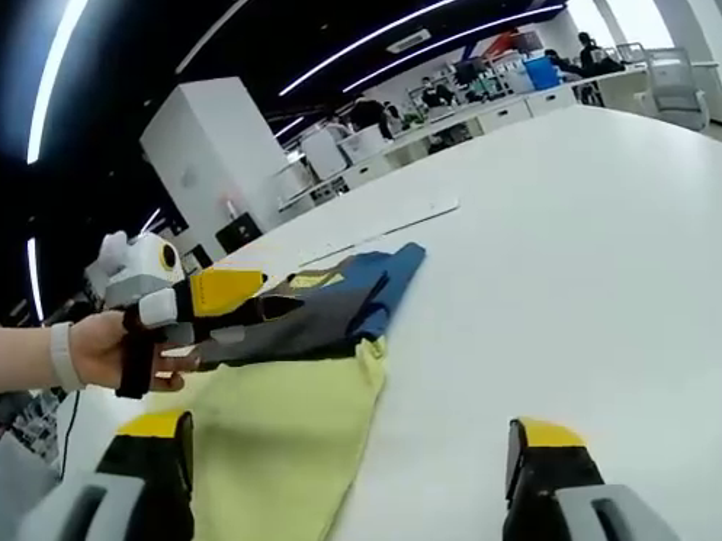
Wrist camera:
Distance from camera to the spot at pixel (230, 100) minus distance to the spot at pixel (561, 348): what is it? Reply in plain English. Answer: It's 267.2cm farther away.
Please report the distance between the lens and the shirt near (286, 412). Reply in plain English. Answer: The camera is 19.9cm from the shirt near (286, 412).
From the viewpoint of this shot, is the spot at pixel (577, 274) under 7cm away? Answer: No.
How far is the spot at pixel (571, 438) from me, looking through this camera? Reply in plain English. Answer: Looks like 6.9cm.
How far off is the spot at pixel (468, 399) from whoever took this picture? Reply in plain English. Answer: Approximately 14.3cm.
